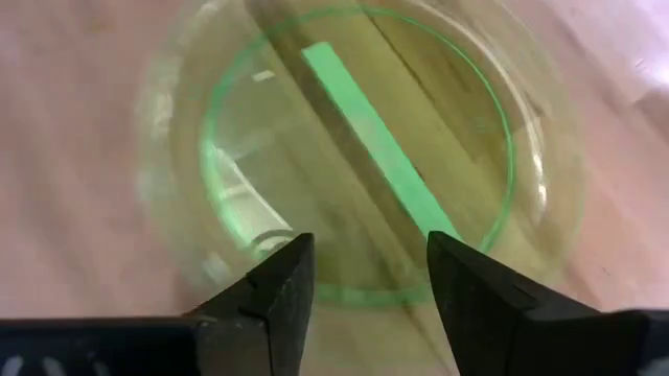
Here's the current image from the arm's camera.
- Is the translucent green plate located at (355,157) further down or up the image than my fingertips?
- up
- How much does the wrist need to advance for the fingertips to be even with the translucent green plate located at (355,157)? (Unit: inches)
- 1.1 inches
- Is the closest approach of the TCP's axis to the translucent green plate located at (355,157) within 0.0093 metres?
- no
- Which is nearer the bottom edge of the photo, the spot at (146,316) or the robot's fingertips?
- the spot at (146,316)
